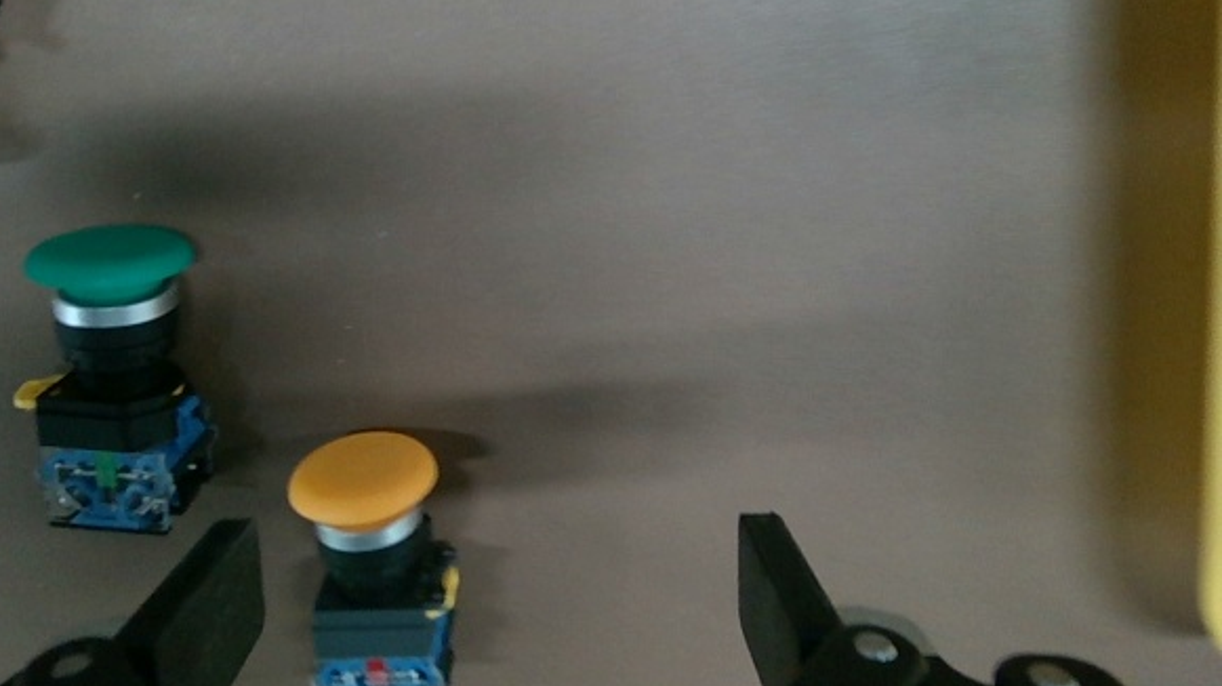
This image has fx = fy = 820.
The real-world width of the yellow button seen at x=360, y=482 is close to 3.9 centimeters.
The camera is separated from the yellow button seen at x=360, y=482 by 21.6 centimeters.
